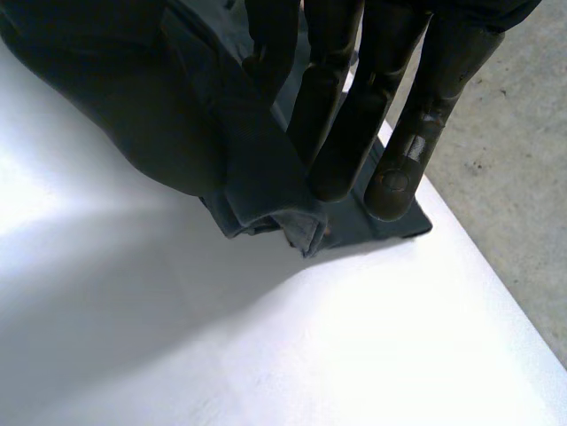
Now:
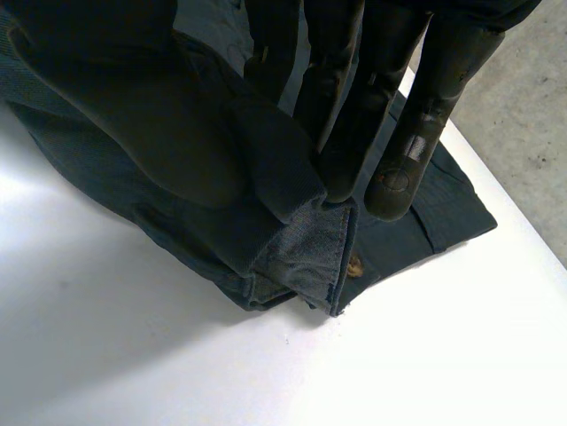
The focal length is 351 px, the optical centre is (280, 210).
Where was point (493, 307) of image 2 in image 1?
[394, 359]
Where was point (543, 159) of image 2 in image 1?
[479, 166]
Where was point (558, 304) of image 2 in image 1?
[484, 330]
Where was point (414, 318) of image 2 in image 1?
[261, 408]
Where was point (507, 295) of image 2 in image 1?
[418, 336]
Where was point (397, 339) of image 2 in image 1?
out of view
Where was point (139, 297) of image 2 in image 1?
out of view
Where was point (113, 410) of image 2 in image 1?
out of view
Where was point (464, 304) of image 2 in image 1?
[351, 366]
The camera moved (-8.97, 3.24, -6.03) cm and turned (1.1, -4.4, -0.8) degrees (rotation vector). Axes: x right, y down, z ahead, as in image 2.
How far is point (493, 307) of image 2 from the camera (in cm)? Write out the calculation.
In image 1: (394, 359)
Lens distortion: small
With the camera's turn undone = (394, 359) rotated by (-1.1, 4.4, 0.8) degrees = (424, 373)
Disparity in x = 424 - 493 = -69 px
Pixels from centre = 424 - 280 = 144 px
Depth = (focal length × move right - pixels from centre × move ahead) / disparity = (351 × (-8.97) - 144 × (-6.03)) / (-69) = (-3148.47 - (-868.32)) / (-69) = -2280.15 / (-69) = 33.0 cm
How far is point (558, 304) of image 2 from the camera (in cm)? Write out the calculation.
In image 1: (484, 330)
Lens distortion: small
With the camera's turn undone = (484, 330) rotated by (-1.1, 4.4, 0.8) degrees = (522, 347)
Disparity in y = 347 - 304 = 43 px
Pixels from centre = 347 - 210 = 137 px
Depth = (focal length × move down - pixels from centre × move ahead) / disparity = (351 × 3.24 - 137 × (-6.03)) / 43 = (1137.24 - (-826.11)) / 43 = 1963.35 / 43 = 45.7 cm
